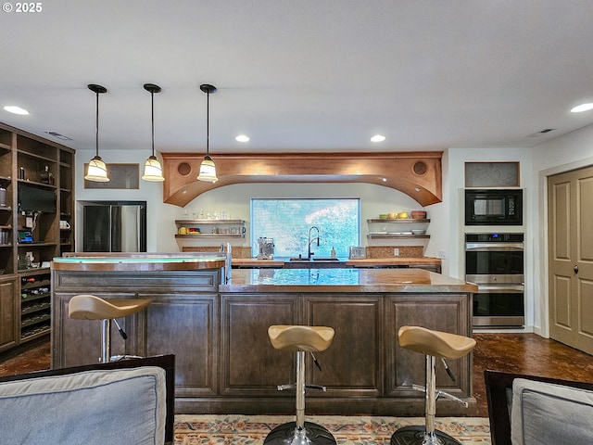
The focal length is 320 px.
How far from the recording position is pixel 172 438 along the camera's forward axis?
124 centimetres

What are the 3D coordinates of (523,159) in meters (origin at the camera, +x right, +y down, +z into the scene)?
(3.12, -0.86, 4.43)

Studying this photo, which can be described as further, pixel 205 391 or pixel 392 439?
pixel 205 391

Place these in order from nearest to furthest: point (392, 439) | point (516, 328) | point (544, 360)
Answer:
point (392, 439)
point (544, 360)
point (516, 328)

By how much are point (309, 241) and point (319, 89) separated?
3.26 meters

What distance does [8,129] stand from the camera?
361 centimetres

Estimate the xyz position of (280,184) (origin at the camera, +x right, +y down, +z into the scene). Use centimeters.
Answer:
(-28, -65, 559)

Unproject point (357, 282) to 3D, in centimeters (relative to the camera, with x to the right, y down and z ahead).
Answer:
(48, 47, 256)

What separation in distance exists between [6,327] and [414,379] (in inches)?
165

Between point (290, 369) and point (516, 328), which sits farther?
point (516, 328)

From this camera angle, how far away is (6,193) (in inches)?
145

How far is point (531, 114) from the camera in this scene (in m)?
3.17

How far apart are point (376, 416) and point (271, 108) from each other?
272 centimetres

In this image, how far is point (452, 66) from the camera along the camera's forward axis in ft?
7.38

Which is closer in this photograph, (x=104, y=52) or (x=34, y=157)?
(x=104, y=52)

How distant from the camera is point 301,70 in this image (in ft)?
7.65

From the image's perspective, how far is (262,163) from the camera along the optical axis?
188 inches

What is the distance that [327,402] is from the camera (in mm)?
2439

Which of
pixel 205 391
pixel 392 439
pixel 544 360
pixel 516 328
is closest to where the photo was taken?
pixel 392 439

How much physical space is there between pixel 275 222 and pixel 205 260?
125 inches

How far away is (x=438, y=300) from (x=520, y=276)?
2.77 metres

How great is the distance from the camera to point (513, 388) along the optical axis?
1.11 metres

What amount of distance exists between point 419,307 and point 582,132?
3.06m
